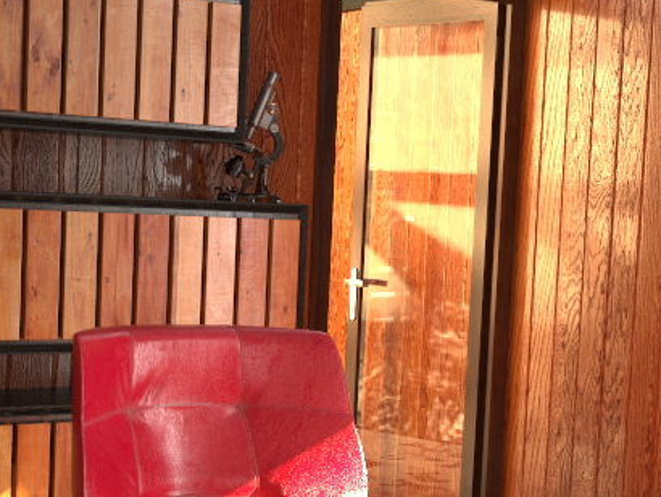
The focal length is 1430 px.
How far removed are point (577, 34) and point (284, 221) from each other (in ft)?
3.87

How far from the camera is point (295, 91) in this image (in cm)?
415

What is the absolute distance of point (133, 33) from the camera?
355 centimetres

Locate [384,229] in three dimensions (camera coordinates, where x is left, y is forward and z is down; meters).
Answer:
(-0.19, 4.99, -0.06)

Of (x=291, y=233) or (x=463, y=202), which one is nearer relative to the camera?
(x=291, y=233)

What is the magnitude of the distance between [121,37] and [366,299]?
5.84 feet

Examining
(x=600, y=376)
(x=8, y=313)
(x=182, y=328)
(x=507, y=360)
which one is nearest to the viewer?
(x=182, y=328)

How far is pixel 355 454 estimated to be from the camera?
9.27 ft

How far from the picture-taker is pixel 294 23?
4.14m

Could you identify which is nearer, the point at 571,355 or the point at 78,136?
the point at 78,136

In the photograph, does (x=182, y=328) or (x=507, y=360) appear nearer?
(x=182, y=328)

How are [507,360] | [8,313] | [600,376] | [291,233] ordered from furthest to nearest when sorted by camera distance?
[507,360] > [600,376] > [291,233] > [8,313]

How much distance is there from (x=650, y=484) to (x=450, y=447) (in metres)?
0.88

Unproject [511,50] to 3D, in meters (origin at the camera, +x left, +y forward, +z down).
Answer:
(-0.58, 4.53, -0.62)

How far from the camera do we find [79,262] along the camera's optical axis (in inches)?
138

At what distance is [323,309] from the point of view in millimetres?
4230

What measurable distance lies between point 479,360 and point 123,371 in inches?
81.7

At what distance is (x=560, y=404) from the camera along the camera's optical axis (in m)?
4.37

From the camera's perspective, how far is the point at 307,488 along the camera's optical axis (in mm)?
2819

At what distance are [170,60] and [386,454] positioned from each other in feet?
6.24

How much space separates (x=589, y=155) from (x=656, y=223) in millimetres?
365

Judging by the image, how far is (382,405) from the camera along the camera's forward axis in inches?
196

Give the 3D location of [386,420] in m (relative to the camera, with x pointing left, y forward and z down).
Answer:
(-0.19, 4.97, 0.60)
